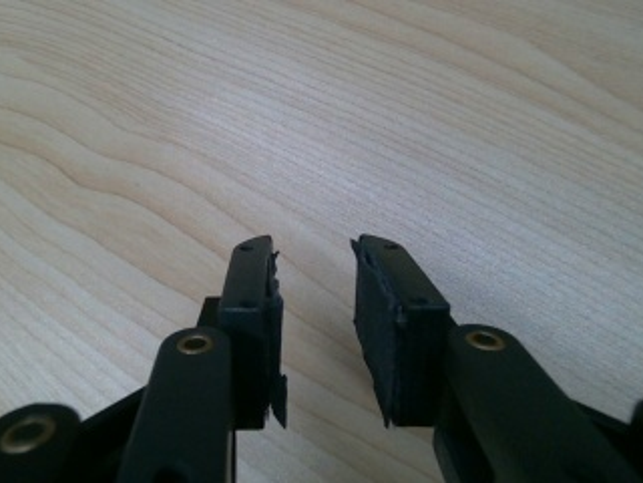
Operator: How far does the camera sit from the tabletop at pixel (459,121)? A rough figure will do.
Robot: 15 cm.
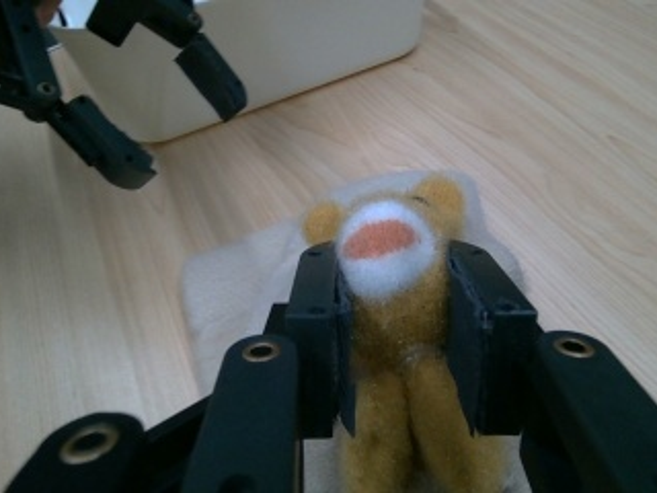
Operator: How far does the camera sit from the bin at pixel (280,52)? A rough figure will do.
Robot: 33 cm.
